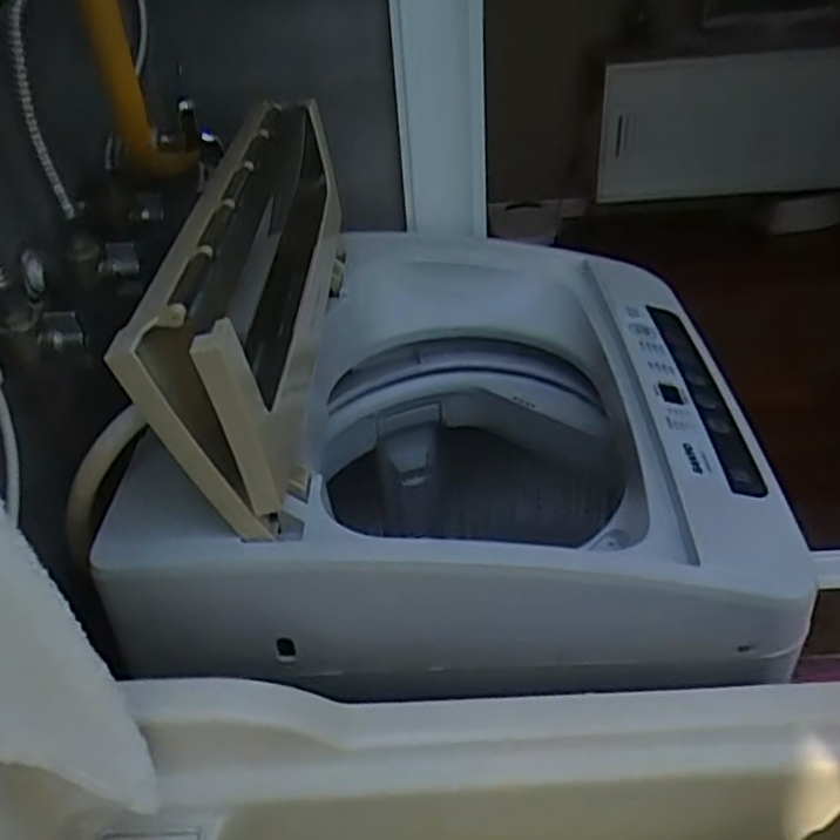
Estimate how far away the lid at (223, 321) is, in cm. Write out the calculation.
Edges: (307, 102), (245, 541)
Real size ≈ 33.0 cm
Size in pixels = √((307 − 245)² + (541 − 102)²) = 443 px
Focal length ≈ 800 px
Distance = focal length × real size / size in pixels = 800 × 33.0 / 443 = 59.6 cm
